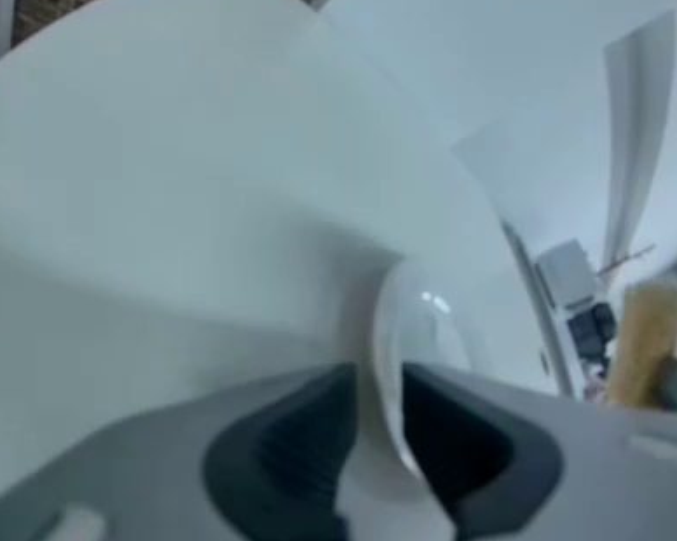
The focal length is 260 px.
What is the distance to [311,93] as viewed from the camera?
0.601 feet

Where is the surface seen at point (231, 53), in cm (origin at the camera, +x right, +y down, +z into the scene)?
(-7.4, -13.6, 13.2)

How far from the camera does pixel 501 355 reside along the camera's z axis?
27.2 centimetres

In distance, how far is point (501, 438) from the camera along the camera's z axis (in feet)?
0.178

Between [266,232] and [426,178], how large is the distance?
257 mm

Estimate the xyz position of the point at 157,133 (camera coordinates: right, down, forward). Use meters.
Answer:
(-0.074, -0.052, 0.087)

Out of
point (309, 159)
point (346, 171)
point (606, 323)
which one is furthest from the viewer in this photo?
point (606, 323)

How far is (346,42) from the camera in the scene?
31.6 centimetres

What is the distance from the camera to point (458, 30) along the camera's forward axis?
30.2cm

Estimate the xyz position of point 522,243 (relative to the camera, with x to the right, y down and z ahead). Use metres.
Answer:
(0.870, -0.110, 1.062)

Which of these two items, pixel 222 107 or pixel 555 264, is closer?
pixel 222 107

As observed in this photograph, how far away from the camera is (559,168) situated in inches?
31.54

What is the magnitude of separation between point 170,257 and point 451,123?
58.1 centimetres

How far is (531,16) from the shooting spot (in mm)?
251

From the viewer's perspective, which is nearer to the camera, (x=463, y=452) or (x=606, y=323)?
(x=463, y=452)

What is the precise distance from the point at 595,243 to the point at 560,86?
1.690 m

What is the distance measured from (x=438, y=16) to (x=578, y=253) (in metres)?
1.222

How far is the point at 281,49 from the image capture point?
177 millimetres

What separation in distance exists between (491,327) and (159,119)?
0.339 metres

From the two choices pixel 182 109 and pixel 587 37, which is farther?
pixel 587 37

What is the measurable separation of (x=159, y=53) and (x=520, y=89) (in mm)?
612

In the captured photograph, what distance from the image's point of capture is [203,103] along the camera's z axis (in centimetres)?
10.7

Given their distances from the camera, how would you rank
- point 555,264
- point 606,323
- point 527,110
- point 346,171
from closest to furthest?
point 346,171 < point 527,110 < point 555,264 < point 606,323
